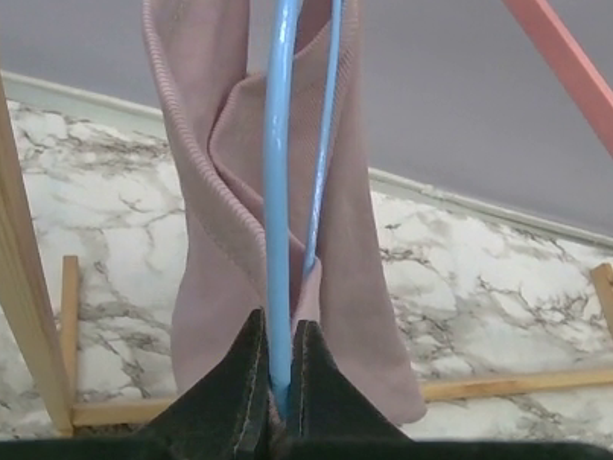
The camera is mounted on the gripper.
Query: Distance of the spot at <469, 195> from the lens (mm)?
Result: Measured from the camera, the spot at <469, 195> is 722 millimetres away.
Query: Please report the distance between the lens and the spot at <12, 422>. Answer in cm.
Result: The depth of the spot at <12, 422> is 46.0 centimetres.
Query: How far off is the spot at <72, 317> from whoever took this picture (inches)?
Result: The spot at <72, 317> has a depth from the camera of 19.5 inches.
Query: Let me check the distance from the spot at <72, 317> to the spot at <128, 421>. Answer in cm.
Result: The real-world distance between the spot at <72, 317> and the spot at <128, 421> is approximately 10.2 centimetres.
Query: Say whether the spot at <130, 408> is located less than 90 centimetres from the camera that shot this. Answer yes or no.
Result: yes
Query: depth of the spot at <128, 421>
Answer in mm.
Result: The spot at <128, 421> is at a depth of 454 millimetres.
